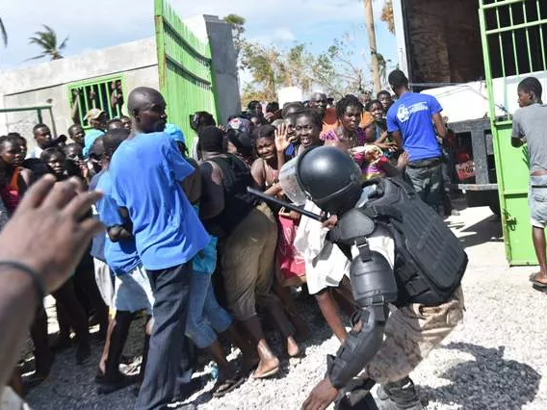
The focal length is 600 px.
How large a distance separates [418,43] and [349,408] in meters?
5.62

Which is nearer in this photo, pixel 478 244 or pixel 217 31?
pixel 478 244

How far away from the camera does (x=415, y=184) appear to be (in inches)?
230

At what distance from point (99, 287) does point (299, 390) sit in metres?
1.51

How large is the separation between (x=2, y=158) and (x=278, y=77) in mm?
29055

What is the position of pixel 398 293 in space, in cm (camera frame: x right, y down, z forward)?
(51, 36, 245)

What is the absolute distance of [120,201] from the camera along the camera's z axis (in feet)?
11.2

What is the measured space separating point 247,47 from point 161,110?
29642mm

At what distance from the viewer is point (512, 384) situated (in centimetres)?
327

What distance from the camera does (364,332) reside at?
218 centimetres

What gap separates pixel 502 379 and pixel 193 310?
5.99ft

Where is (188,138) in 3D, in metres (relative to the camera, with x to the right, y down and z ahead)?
(-0.86, -0.68, 6.04)

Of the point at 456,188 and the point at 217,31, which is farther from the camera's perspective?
the point at 217,31

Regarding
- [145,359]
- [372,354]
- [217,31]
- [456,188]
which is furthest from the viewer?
[217,31]

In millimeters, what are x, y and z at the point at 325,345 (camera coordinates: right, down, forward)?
(364, 991, 4210)

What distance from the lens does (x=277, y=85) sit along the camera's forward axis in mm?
32250

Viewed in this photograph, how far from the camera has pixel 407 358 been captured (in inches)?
102

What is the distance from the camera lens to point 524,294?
182 inches

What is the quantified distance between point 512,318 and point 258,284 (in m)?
1.81

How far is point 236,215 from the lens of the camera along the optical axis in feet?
12.8

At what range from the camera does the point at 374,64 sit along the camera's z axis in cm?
1698

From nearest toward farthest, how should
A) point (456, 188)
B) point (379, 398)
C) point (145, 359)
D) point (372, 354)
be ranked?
point (372, 354), point (379, 398), point (145, 359), point (456, 188)

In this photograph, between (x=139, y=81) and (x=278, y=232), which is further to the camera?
(x=139, y=81)
